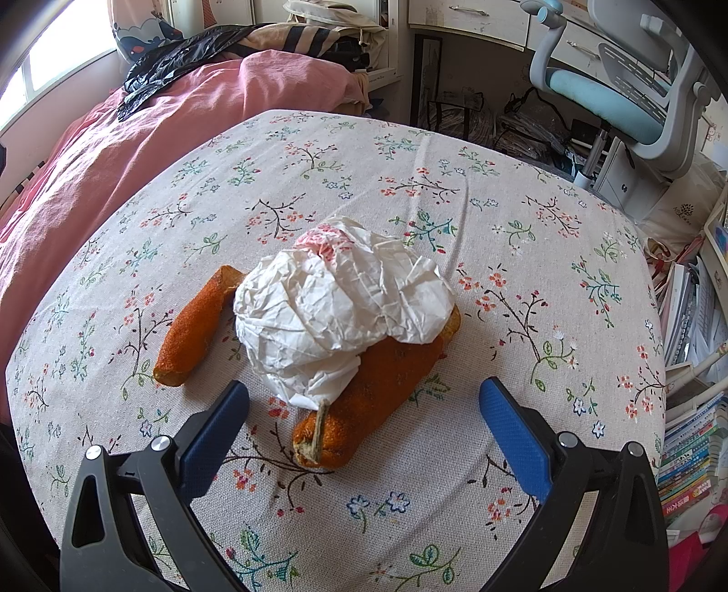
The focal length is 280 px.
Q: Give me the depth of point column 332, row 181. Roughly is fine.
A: 20 centimeters
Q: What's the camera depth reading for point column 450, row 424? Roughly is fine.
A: 10 centimeters
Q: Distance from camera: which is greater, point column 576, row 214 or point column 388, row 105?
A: point column 388, row 105
